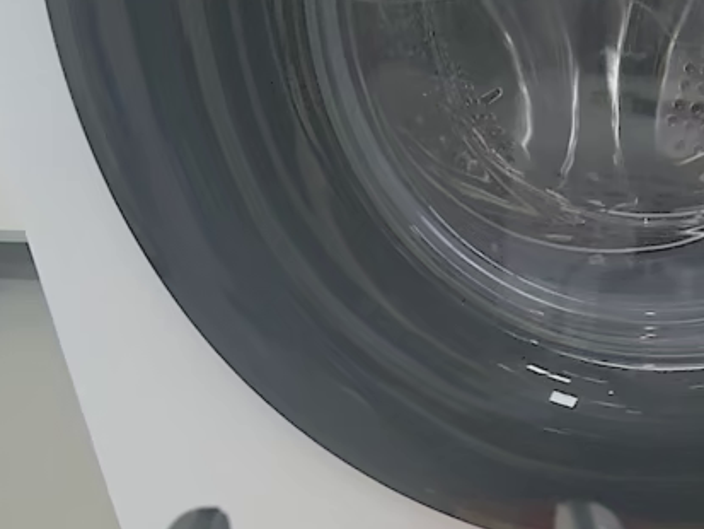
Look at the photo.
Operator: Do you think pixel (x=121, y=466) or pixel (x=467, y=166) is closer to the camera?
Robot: Pixel (x=467, y=166)
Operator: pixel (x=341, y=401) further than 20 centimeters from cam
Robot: Yes
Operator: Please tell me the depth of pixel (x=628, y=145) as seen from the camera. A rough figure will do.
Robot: 40 centimeters
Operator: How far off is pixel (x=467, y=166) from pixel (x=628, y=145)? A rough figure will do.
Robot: 7 centimeters
